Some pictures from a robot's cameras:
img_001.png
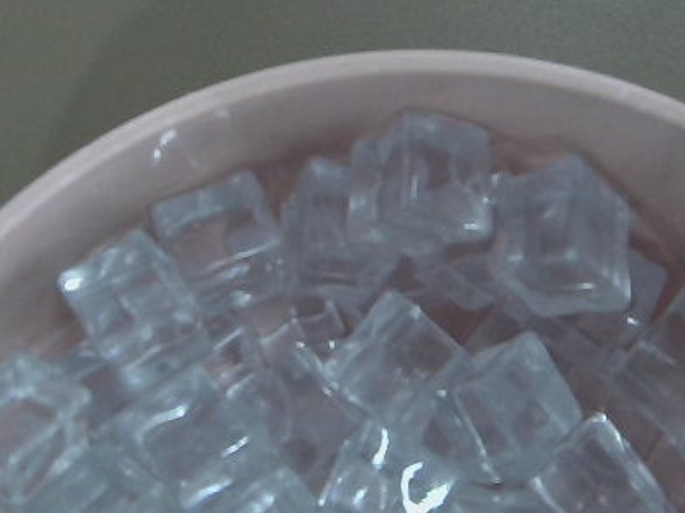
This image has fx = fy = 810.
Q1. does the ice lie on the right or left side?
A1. Right

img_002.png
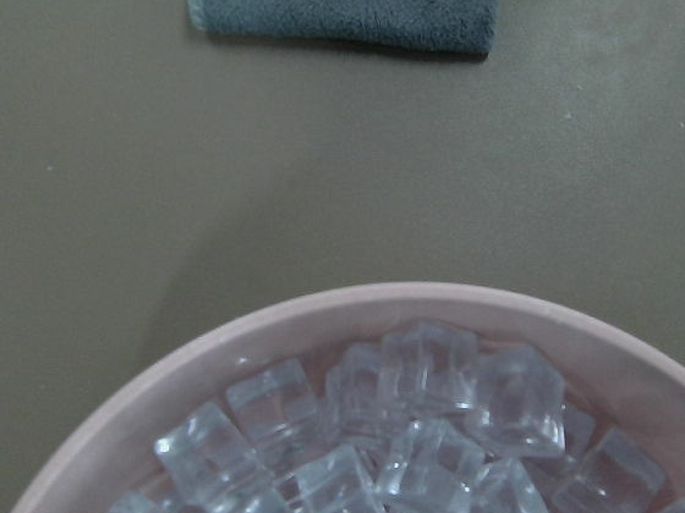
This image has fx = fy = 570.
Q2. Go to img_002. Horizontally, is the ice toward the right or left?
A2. Right

